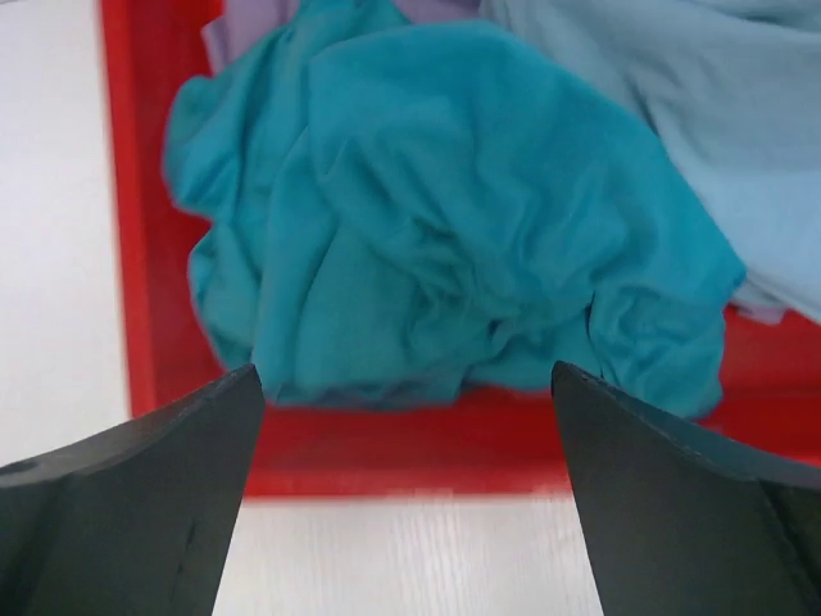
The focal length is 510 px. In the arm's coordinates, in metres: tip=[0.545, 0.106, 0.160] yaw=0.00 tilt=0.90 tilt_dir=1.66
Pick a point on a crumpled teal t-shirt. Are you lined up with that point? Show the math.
Crumpled teal t-shirt: at (436, 205)
Spot straight below the gripper: (434, 350)
Offset right in the image: about 0.003 m
Offset up in the image: about 0.065 m
Image right, in the arm's axes = (cos(yaw), sin(yaw)) = (cos(0.00), sin(0.00)) = (1.000, 0.000)
Image up, in the arm's axes = (-sin(yaw), cos(yaw)) = (0.000, 1.000)
Move = offset right * image right + offset up * image up = 0.003 * (1.000, 0.000) + 0.065 * (0.000, 1.000) = (0.003, 0.065) m
Target = tip + move = (0.545, 0.106) + (0.003, 0.065) = (0.548, 0.171) m
Length of the move = sqrt(0.003^2 + 0.065^2) = 0.065 m
Lined up (within 0.02 m)? 0.065 >= 0.02, so no
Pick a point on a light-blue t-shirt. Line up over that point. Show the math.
Light-blue t-shirt: at (693, 103)
Spot straight below the gripper: (434, 350)
Offset right in the image: about 0.102 m
Offset up in the image: about 0.096 m
Image right, in the arm's axes = (cos(yaw), sin(yaw)) = (cos(0.00), sin(0.00)) = (1.000, 0.000)
Image up, in the arm's axes = (-sin(yaw), cos(yaw)) = (0.000, 1.000)
Move = offset right * image right + offset up * image up = 0.102 * (1.000, 0.000) + 0.096 * (0.000, 1.000) = (0.102, 0.096) m
Target = tip + move = (0.545, 0.106) + (0.102, 0.096) = (0.647, 0.202) m
Length of the move = sqrt(0.102^2 + 0.096^2) = 0.140 m
Lined up to begin with (within 0.02 m)? 0.140 >= 0.02, so no
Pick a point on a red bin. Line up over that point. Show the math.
Red bin: at (141, 193)
Spot straight below the gripper: (434, 350)
Offset right in the image: about -0.134 m
Offset up in the image: about 0.074 m
Image right, in the arm's axes = (cos(yaw), sin(yaw)) = (cos(0.00), sin(0.00)) = (1.000, 0.000)
Image up, in the arm's axes = (-sin(yaw), cos(yaw)) = (0.000, 1.000)
Move = offset right * image right + offset up * image up = -0.134 * (1.000, 0.000) + 0.074 * (0.000, 1.000) = (-0.134, 0.074) m
Target = tip + move = (0.545, 0.106) + (-0.134, 0.074) = (0.411, 0.180) m
Length of the move = sqrt((-0.134)^2 + 0.074^2) = 0.153 m
Lined up to begin with (within 0.02 m)? 0.153 >= 0.02, so no
